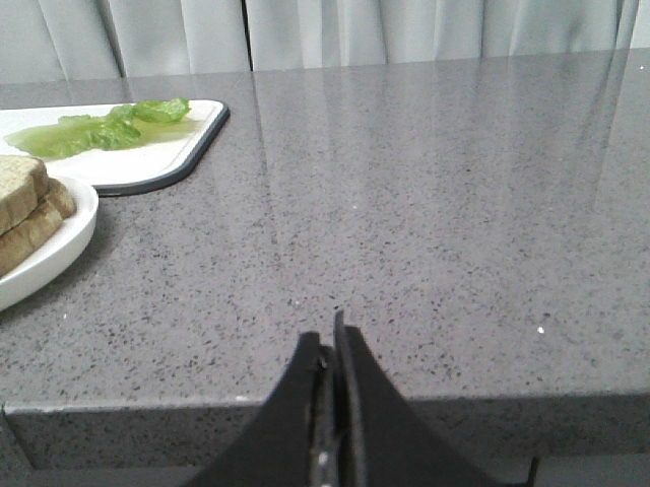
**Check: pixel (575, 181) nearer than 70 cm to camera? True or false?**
true

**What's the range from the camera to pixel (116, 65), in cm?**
75.6

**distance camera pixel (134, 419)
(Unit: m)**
0.200

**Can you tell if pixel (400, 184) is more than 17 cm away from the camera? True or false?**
true

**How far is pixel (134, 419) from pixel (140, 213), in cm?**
17.9

